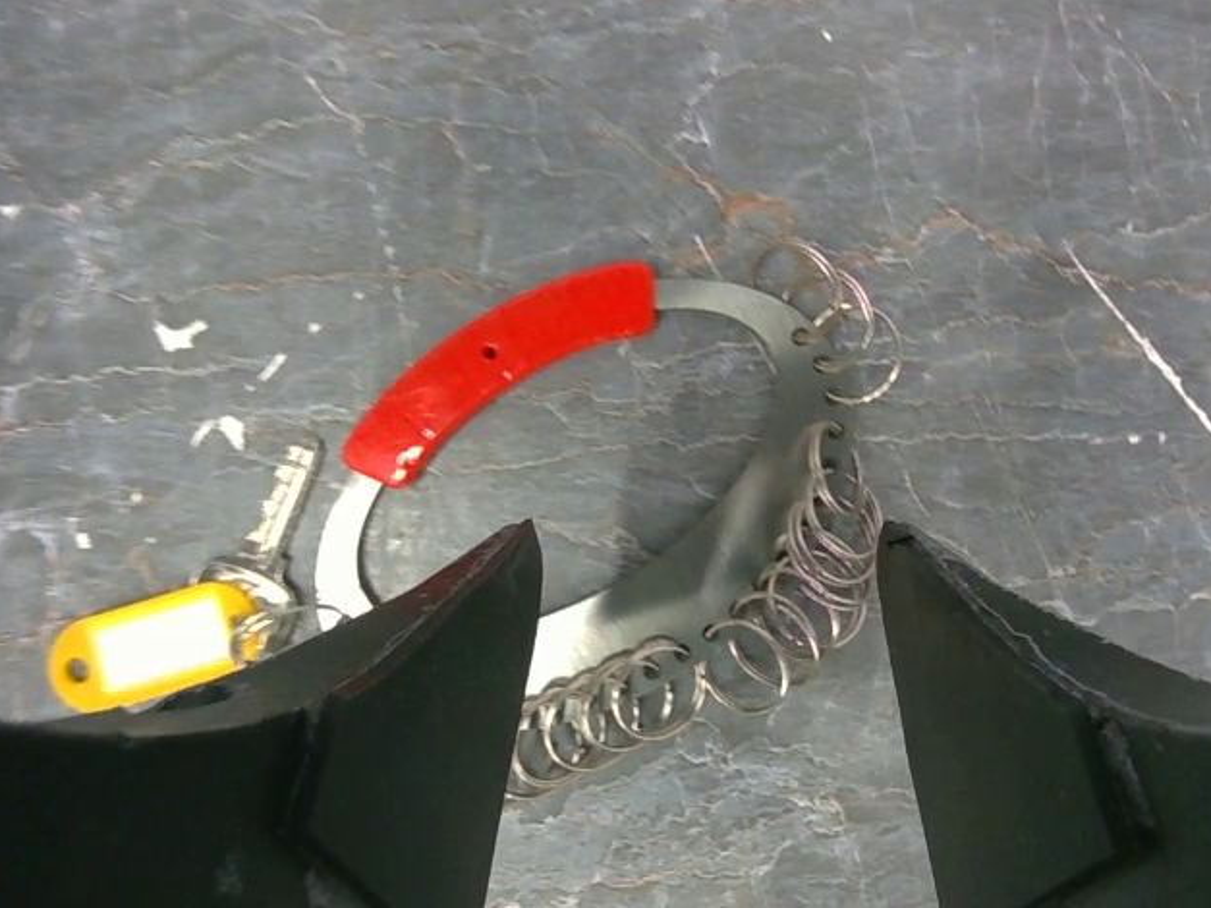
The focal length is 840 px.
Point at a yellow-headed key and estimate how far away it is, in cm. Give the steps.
Pixel: (149, 648)
Endpoints: (51, 680), (246, 618)
Apparent size = √((246 − 51)² + (680 − 618)²) = 205 px
Physical size ≈ 4.7 cm
Distance from the camera = focal length × physical size ÷ apparent size = 840 × 4.7 ÷ 205 = 19.3 cm
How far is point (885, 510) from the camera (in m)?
0.20
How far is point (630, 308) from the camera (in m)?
0.19
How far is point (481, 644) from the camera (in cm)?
11.2
